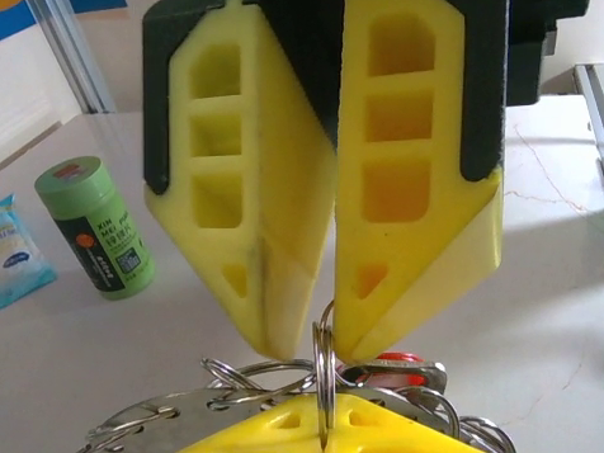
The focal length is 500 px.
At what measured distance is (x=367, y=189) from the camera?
0.081 meters

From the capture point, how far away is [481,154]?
0.074 metres

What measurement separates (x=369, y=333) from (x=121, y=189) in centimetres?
52.7

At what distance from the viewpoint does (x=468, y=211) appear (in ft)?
0.244

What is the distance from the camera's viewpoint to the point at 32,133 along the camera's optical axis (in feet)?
2.483

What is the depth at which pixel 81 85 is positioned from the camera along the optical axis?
819mm

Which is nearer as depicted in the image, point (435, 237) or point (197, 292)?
point (435, 237)

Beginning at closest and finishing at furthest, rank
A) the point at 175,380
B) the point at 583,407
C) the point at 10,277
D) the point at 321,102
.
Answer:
1. the point at 321,102
2. the point at 583,407
3. the point at 175,380
4. the point at 10,277

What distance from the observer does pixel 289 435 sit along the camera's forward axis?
0.245 feet

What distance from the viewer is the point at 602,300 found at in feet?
1.030

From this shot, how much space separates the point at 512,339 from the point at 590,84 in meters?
0.390

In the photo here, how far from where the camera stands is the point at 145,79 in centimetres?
9.6

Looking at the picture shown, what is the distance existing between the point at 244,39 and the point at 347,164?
30 millimetres

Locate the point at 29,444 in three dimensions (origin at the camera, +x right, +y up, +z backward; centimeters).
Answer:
(-17.0, -13.6, -31.1)

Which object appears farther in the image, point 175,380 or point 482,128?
point 175,380

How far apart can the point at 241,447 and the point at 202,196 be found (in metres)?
0.044

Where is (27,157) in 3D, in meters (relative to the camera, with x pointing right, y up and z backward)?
(-0.371, 0.092, -0.684)
